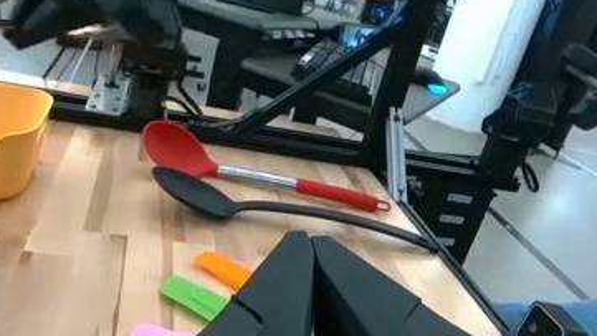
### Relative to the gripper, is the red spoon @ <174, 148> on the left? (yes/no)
yes

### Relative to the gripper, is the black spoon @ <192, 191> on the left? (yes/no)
yes

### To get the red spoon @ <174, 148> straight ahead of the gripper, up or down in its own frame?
down

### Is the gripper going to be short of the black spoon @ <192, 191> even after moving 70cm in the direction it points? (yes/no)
no

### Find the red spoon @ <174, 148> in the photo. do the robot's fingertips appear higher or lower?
lower

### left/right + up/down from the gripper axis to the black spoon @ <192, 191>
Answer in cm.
left by 7, down by 14

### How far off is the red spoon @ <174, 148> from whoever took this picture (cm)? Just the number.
54

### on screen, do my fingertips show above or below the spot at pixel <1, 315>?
above

